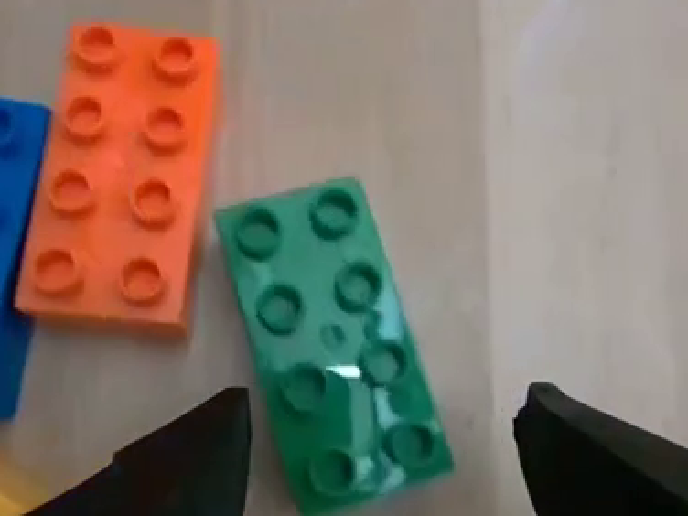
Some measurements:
Tell me the actual length of the green block at [339, 370].
(1) 0.114 metres (2) 0.063 metres
Answer:
(2)
What's the depth to the green block at [339, 370]?
(1) 0.063 metres (2) 0.034 metres (3) 0.116 metres (4) 0.019 metres
Answer:
(3)
width of the green block at [339, 370]?
(1) 0.074 metres (2) 0.020 metres (3) 0.048 metres (4) 0.031 metres
Answer:
(4)
What's the orange block at [112, 244]'s width?
(1) 0.060 metres (2) 0.032 metres (3) 0.009 metres (4) 0.017 metres
Answer:
(2)
Can you tell how far the orange block at [112, 244] is from the camera?
(1) 0.179 metres (2) 0.116 metres (3) 0.076 metres
Answer:
(2)
